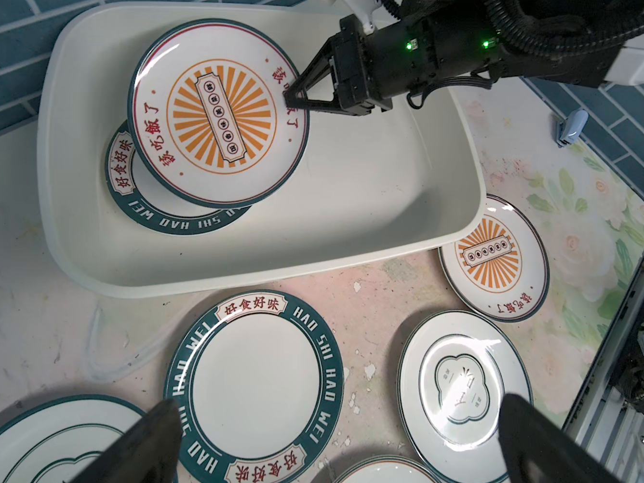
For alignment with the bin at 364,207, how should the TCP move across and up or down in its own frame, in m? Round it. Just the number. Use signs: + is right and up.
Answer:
(0.04, -0.10)
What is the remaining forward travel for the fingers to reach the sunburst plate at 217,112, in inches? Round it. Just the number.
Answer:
11
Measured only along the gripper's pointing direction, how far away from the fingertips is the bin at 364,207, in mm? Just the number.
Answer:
351
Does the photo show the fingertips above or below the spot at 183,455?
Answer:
above
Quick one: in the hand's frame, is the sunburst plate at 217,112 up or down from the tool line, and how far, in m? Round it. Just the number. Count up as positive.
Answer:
0.03
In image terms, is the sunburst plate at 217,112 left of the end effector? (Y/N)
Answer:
Y
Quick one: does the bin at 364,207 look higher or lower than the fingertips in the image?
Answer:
higher
